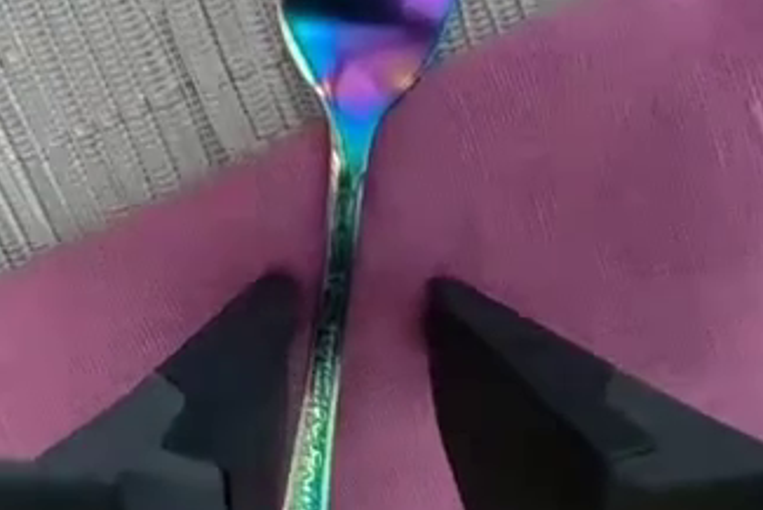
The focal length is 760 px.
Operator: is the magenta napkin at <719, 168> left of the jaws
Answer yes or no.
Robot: No
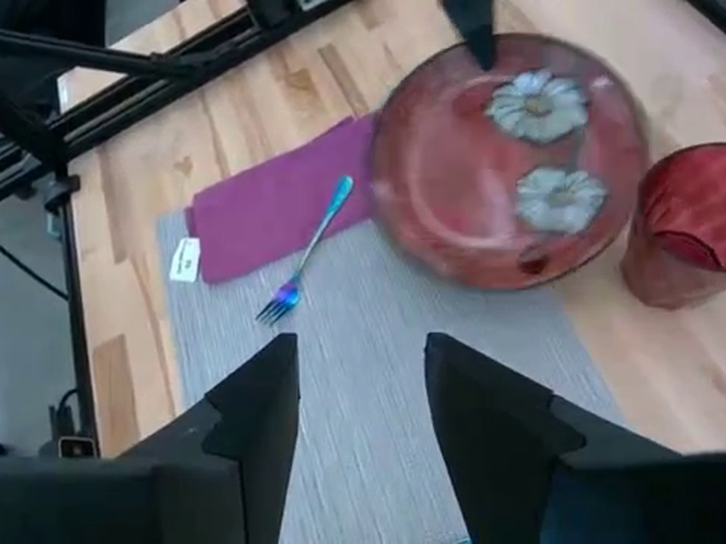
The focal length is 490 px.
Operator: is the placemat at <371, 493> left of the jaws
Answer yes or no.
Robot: No
